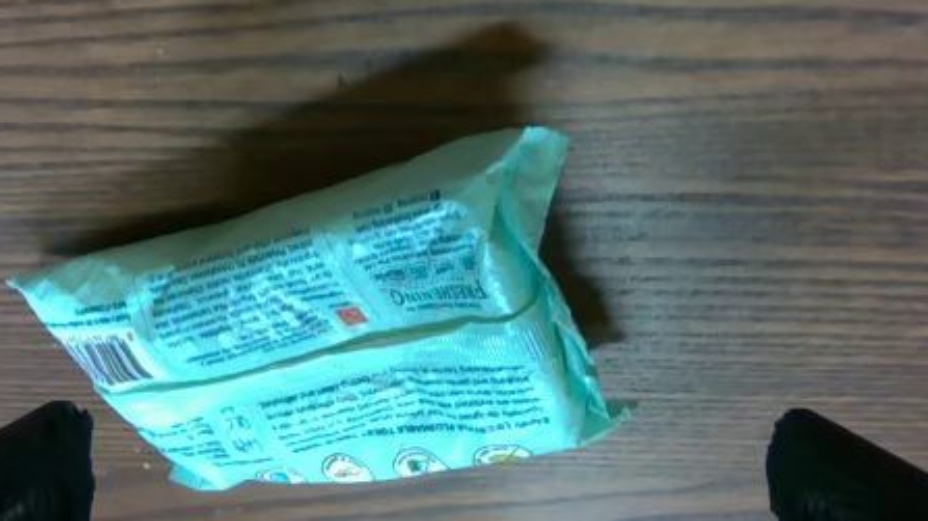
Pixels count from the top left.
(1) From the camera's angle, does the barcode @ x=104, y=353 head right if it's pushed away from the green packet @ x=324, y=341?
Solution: no
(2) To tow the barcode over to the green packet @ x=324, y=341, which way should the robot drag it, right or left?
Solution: right
